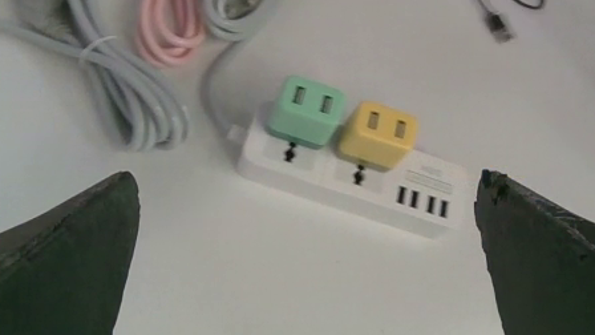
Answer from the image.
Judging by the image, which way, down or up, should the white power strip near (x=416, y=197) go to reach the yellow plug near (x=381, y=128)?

up

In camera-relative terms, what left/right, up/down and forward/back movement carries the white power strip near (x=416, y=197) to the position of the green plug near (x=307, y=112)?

7.4cm to the left, 5.8cm up, 4.4cm back

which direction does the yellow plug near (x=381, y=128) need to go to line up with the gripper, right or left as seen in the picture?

left

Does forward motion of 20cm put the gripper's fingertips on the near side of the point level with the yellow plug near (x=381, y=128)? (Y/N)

N

